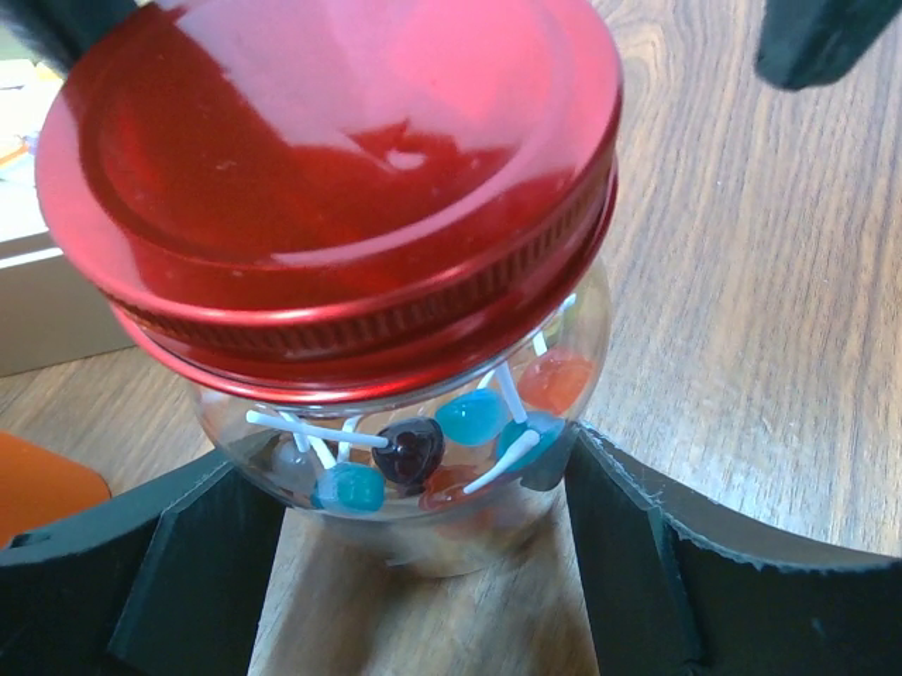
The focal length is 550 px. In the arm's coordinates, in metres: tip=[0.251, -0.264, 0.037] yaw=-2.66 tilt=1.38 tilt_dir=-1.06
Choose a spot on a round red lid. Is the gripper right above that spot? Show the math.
Round red lid: at (333, 185)
Where the gripper would land: (429, 433)
Gap right in the image ≈ 0.007 m, after correcting for the viewing angle (in raw pixels, the point is left of the landing spot)
Gap up in the image ≈ -0.015 m, after correcting for the viewing angle (in raw pixels, the point is above the landing spot)
Image right, in the arm's axes = (cos(yaw), sin(yaw)) = (cos(-2.66), sin(-2.66)) = (-0.886, -0.463)
Image up, in the arm's axes = (-sin(yaw), cos(yaw)) = (0.463, -0.886)
Move = gap right * image right + gap up * image up = 0.007 * (-0.886, -0.463) + (-0.015) * (0.463, -0.886) = (-0.013, 0.010) m
New position = tip + move = (0.251, -0.264) + (-0.013, 0.010) = (0.238, -0.254) m
Length of the move = sqrt((-0.013)^2 + 0.010^2) = 0.016 m
Lined up (within 0.02 m)? 0.016 < 0.02, so yes
